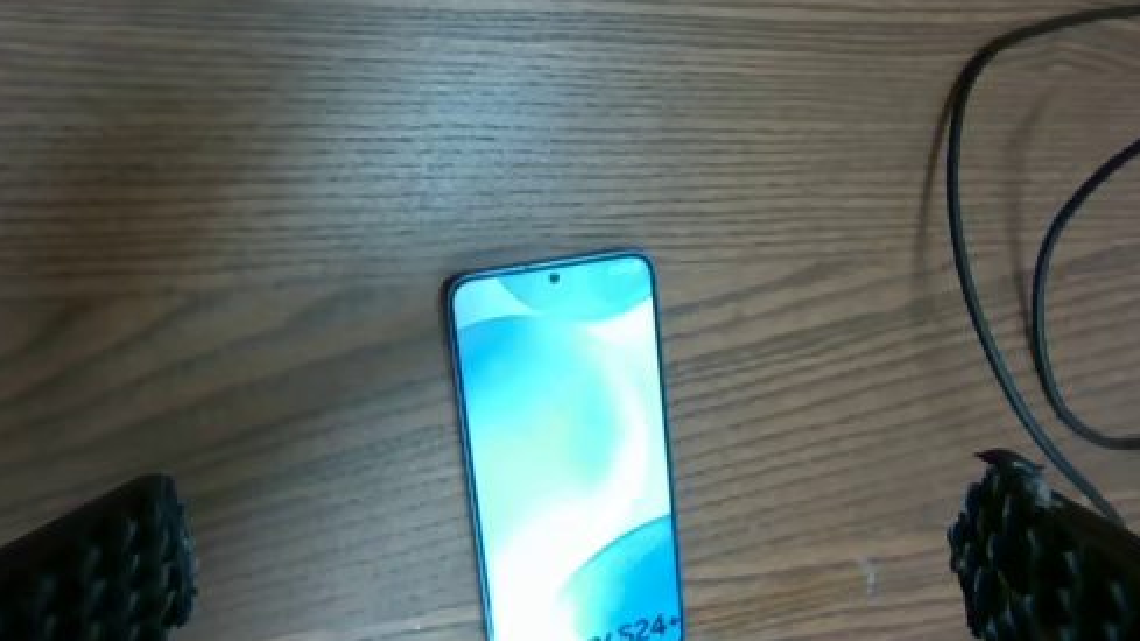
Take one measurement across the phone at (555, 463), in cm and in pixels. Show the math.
Physical size ≈ 7.5 cm
Endpoints: (466, 471), (668, 454)
Apparent size = √((668 - 466)² + (471 - 454)²) = 203 px
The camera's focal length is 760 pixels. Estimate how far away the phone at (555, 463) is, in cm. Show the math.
Distance from the camera = focal length · physical size / apparent size = 760 · 7.5 / 203 = 28.1 cm
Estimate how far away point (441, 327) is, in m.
0.261
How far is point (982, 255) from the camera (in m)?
0.327
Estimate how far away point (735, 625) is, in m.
0.308
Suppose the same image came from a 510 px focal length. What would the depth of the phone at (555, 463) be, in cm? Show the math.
Distance from the camera = focal length · physical size / apparent size = 510 · 7.5 / 203 = 18.8 cm
